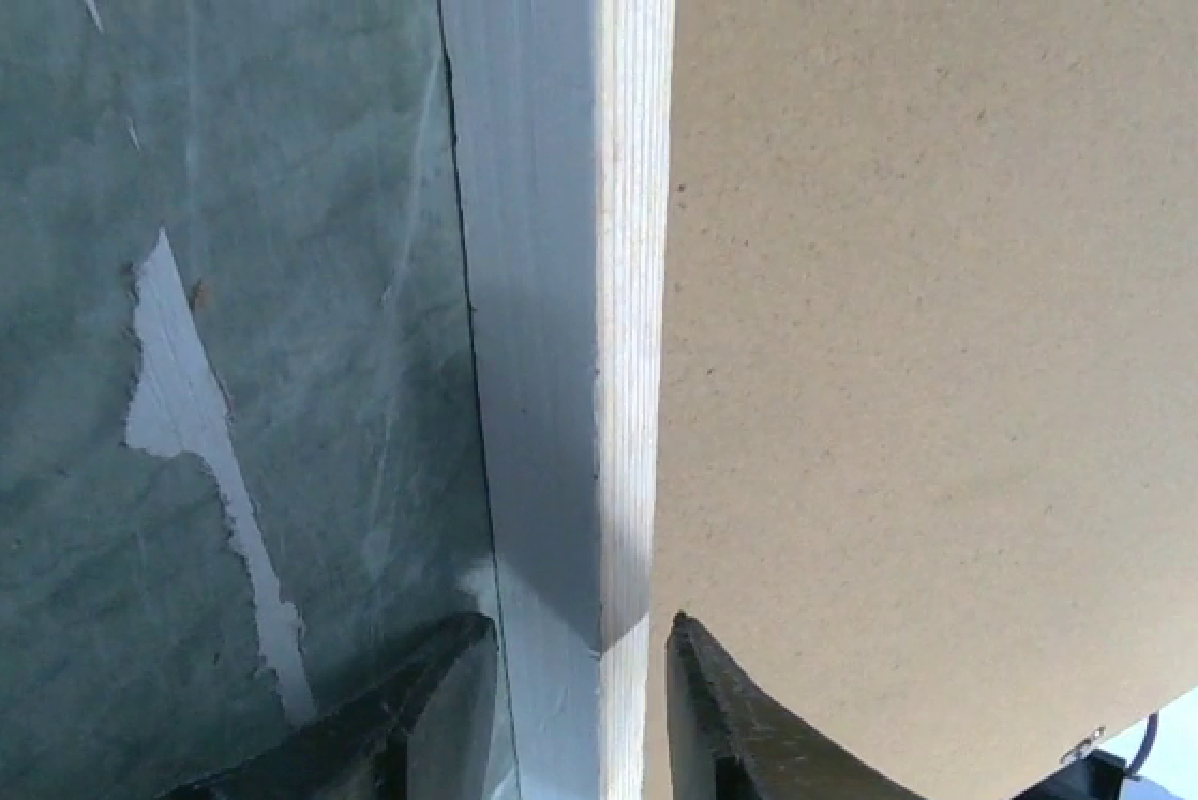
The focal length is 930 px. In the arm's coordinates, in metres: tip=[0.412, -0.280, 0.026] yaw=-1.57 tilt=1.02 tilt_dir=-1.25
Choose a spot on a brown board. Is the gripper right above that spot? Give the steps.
Brown board: pixel (1066, 234)
Where the gripper would land: (575, 629)
Gap right in the picture: about 0.108 m
Gap up in the picture: about 0.043 m
Picture right, in the arm's axes = (cos(yaw), sin(yaw)) = (cos(-1.57), sin(-1.57)) = (0.001, -1.000)
Picture up, in the arm's axes = (-sin(yaw), cos(yaw)) = (1.000, 0.001)
Move = gap right * picture right + gap up * picture up = 0.108 * (0.001, -1.000) + 0.043 * (1.000, 0.001) = (0.043, -0.108) m
Goal = tip + move = (0.412, -0.280) + (0.043, -0.108) = (0.455, -0.388) m
Distance to move = sqrt(0.043^2 + (-0.108)^2) = 0.116 m
Lined up (within 0.02 m)? 0.116 >= 0.02, so no
